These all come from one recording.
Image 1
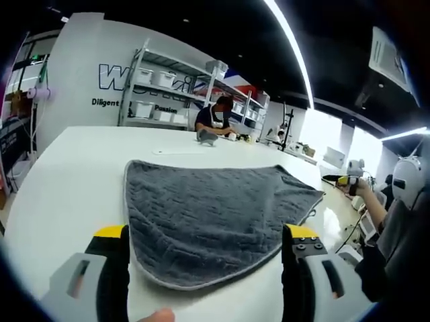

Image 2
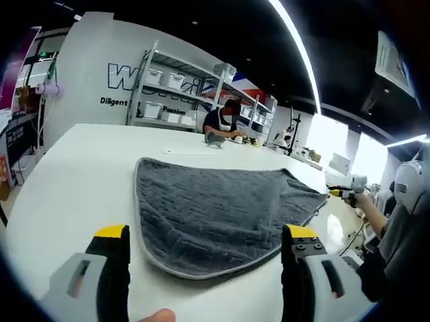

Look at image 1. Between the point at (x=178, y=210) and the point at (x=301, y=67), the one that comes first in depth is the point at (x=178, y=210).
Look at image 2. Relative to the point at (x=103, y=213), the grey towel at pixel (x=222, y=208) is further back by 0.10 m.
